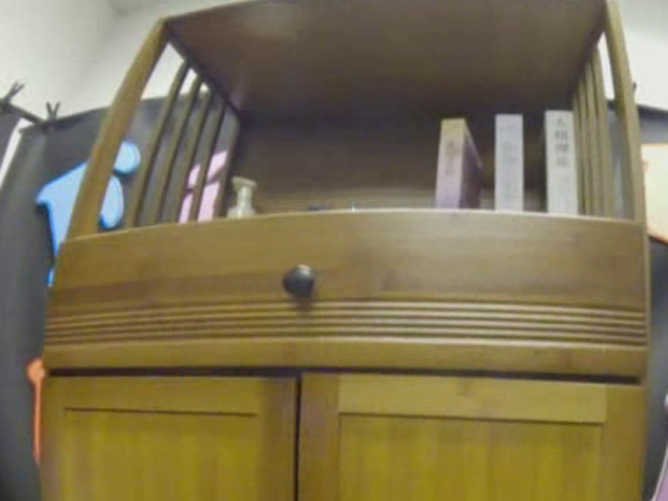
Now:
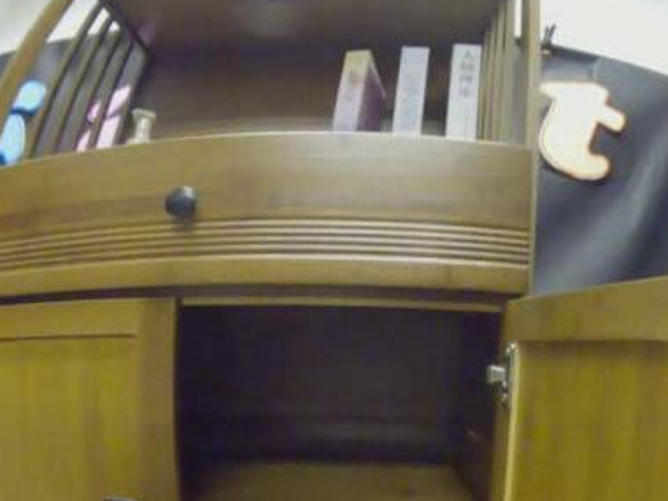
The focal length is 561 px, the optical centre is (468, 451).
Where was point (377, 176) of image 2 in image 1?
[491, 255]
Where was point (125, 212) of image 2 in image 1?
[241, 288]
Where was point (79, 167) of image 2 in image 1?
[189, 238]
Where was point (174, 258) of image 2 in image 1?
[295, 338]
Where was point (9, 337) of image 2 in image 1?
[122, 408]
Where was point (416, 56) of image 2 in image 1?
[510, 124]
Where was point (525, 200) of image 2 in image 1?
[638, 278]
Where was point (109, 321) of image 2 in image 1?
[228, 399]
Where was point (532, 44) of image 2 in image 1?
[627, 108]
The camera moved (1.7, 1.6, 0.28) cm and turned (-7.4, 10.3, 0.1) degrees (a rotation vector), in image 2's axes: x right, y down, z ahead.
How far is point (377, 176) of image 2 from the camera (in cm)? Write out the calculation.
Match in image 1: (491, 255)
Lens distortion: too large to triangulate
Estimated depth ≈ 35.4 cm
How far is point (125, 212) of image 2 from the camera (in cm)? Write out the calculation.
Match in image 1: (241, 288)
Lens distortion: too large to triangulate
Estimated depth ≈ 31.6 cm
